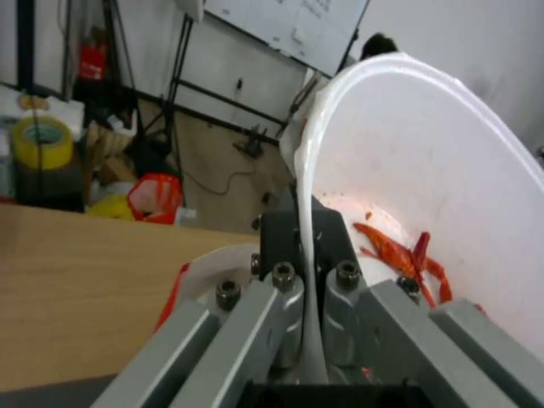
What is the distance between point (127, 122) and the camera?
1.913 metres

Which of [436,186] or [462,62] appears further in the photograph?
[462,62]

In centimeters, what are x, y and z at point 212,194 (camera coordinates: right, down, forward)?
(-47.3, -5.8, 219.1)

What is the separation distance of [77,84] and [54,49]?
588 mm

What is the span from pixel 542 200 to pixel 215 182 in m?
2.226

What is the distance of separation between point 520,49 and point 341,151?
468.1cm

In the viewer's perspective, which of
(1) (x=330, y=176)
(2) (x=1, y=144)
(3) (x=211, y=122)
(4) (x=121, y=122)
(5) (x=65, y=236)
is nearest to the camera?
(1) (x=330, y=176)

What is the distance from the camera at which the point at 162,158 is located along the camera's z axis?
6.274ft

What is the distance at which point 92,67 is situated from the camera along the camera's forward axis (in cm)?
210.6

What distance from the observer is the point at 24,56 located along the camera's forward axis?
3.013 ft

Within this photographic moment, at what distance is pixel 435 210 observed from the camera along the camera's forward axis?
0.221 m

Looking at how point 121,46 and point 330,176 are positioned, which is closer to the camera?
point 330,176

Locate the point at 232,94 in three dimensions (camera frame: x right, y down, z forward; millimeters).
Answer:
(-408, -842, 2825)

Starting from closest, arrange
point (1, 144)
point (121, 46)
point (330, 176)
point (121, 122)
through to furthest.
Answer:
1. point (330, 176)
2. point (1, 144)
3. point (121, 122)
4. point (121, 46)

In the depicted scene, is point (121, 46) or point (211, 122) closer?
point (121, 46)

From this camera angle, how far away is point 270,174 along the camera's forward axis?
2867 mm

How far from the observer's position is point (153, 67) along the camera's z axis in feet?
7.939

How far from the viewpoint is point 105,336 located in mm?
426

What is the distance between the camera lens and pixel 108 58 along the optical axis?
2185mm

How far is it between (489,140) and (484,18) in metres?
3.955

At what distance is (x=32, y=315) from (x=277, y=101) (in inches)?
112.71

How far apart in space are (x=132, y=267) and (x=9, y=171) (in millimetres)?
470

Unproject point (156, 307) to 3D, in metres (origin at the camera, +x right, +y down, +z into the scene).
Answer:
(-0.210, 0.142, 0.497)
